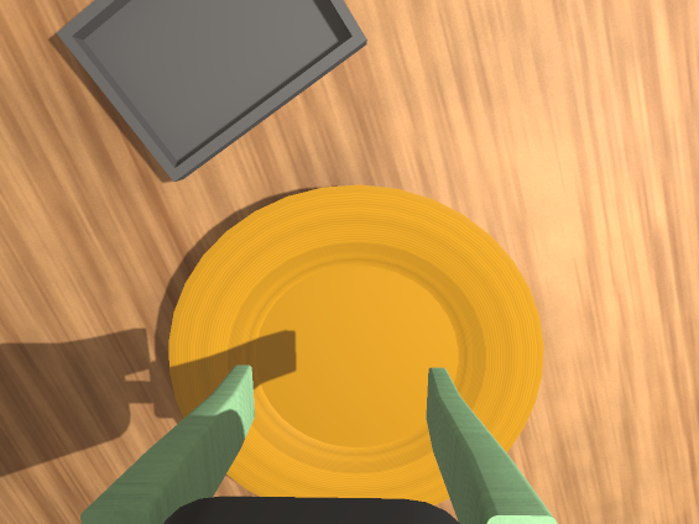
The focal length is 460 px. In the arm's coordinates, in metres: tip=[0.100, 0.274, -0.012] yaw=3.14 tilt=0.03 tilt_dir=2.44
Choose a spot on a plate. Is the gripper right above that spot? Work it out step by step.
Plate: pixel (356, 339)
Spot straight below the gripper: (346, 310)
Offset right in the picture ~ 0.005 m
Offset up in the picture ~ -0.016 m
Picture right, in the arm's axes = (cos(yaw), sin(yaw)) = (cos(3.14), sin(3.14)) = (-1.000, 0.002)
Picture up, in the arm's axes = (-sin(yaw), cos(yaw)) = (-0.002, -1.000)
Move = offset right * picture right + offset up * picture up = 0.005 * (-1.000, 0.002) + (-0.016) * (-0.002, -1.000) = (-0.005, 0.016) m
New position = tip + move = (0.100, 0.274) + (-0.005, 0.016) = (0.095, 0.290) m
Length of the move = sqrt((-0.005)**2 + 0.016**2) = 0.017 m
Lined up (within 0.02 m)? 0.017 < 0.02, so yes
